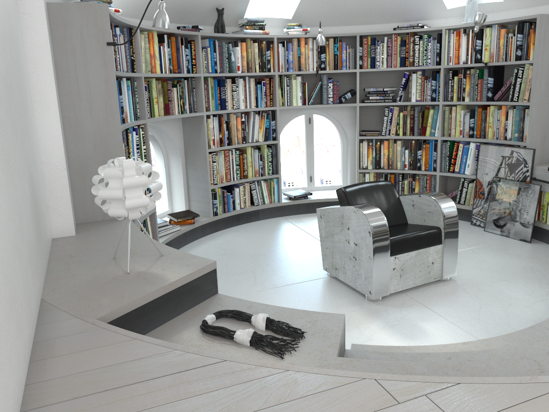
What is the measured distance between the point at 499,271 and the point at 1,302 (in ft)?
11.9

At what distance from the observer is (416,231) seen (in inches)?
138

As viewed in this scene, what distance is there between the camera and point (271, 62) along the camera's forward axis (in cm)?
525

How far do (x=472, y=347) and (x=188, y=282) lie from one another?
149cm

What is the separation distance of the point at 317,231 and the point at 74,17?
10.1 feet

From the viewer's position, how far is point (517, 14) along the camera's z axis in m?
4.74

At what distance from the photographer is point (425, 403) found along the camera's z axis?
126 centimetres

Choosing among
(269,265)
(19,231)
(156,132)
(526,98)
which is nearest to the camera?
(19,231)

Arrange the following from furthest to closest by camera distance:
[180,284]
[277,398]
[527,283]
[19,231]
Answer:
1. [527,283]
2. [180,284]
3. [19,231]
4. [277,398]

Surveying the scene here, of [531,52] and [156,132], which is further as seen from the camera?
[156,132]

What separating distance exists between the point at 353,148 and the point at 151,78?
107 inches

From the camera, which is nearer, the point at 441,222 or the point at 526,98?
the point at 441,222

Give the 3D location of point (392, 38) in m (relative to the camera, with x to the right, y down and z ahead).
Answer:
(1.30, -1.69, 5.25)

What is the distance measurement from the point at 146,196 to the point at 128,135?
1.57 metres

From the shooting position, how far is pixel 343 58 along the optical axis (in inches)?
211

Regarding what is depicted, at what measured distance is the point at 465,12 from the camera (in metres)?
4.84

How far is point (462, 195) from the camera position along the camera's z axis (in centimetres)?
517

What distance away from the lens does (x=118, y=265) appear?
2334 mm

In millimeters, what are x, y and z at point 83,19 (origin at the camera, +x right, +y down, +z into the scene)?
(-1161, -1045, 2887)

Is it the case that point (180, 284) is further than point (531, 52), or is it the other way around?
point (531, 52)

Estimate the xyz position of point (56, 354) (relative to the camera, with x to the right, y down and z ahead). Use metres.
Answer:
(-0.72, 0.54, 1.56)

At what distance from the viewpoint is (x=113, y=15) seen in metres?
3.29

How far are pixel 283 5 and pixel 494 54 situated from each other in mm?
2292
